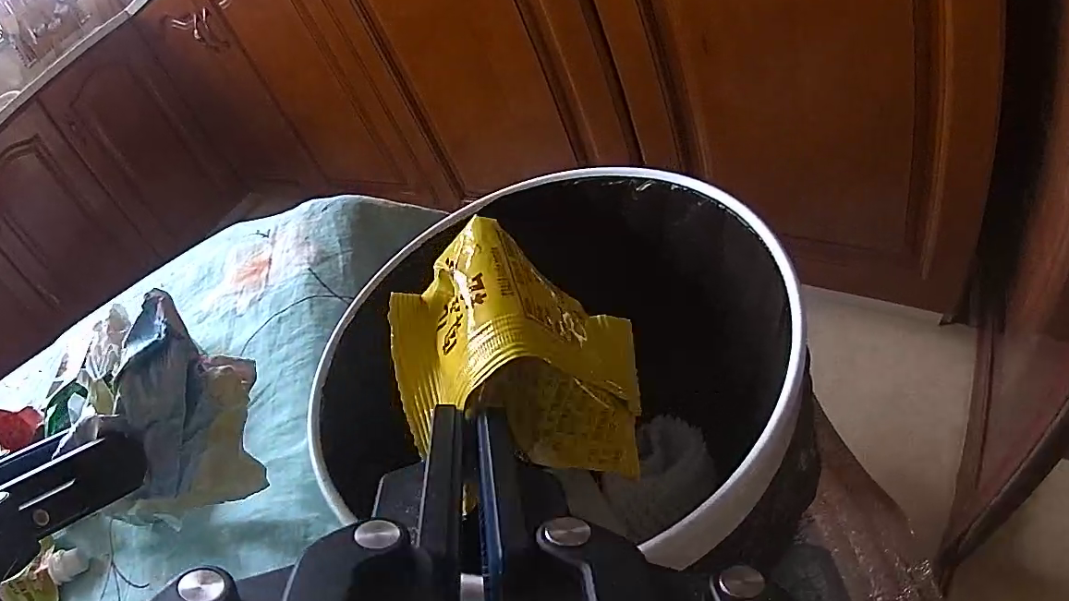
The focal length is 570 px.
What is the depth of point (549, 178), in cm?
27.5
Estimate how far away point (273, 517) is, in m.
0.21
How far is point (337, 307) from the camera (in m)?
0.33
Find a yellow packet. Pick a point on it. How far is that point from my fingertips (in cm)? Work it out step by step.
Where the fingertips would meet: at (464, 429), depth ≈ 12.9 cm
Yellow packet: at (524, 353), depth ≈ 12.0 cm
Ahead = object depth - fingertip depth = 12.0 - 12.9 = -0.9 cm
Right of the fingertips ≈ 1.3 cm
Down from the fingertips ≈ -1.9 cm
Total distance = √(ahead² + right² + down²) = √((-0.9)² + 1.3² + (-1.9)²) = 2.5 cm
